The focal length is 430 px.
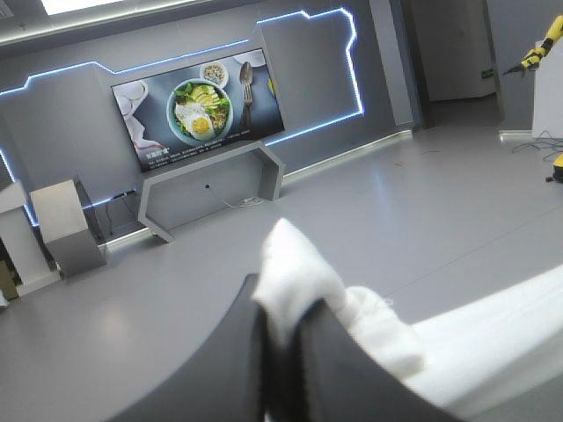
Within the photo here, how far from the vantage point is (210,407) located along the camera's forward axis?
6.1cm

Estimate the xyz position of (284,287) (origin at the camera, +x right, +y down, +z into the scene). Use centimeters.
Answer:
(0.2, 2.3, 10.1)

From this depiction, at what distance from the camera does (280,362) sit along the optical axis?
0.10 metres

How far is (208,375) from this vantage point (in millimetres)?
71

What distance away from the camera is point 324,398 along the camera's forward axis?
0.208 ft

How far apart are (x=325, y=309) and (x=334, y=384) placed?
0.03 metres

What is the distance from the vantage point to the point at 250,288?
0.10 m

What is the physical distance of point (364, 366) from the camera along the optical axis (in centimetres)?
7.5

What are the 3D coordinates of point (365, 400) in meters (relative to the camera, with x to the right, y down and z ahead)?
(0.013, 0.030, 0.063)

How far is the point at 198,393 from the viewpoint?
6.5 centimetres

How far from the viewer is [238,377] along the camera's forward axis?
0.230ft

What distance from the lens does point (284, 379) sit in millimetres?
95

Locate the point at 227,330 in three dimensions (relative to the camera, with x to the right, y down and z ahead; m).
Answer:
(-0.010, 0.028, 0.087)
